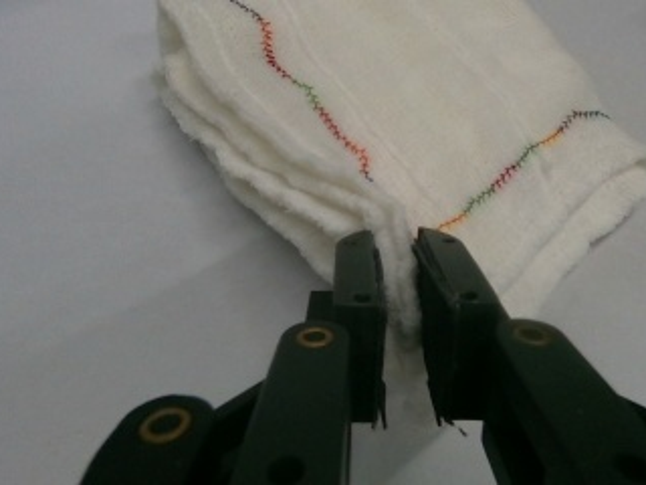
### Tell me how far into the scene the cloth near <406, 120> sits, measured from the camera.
The camera is 0.12 m from the cloth near <406, 120>.

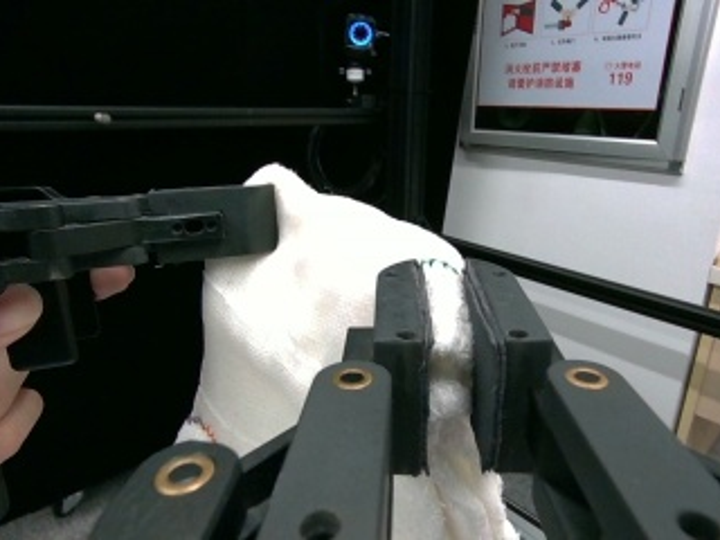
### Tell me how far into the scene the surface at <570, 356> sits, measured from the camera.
The camera is 1.34 m from the surface at <570, 356>.

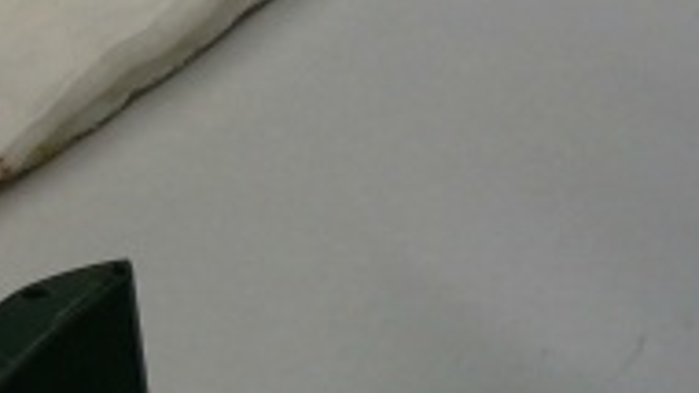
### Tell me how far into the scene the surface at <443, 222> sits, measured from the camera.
The camera is 0.17 m from the surface at <443, 222>.

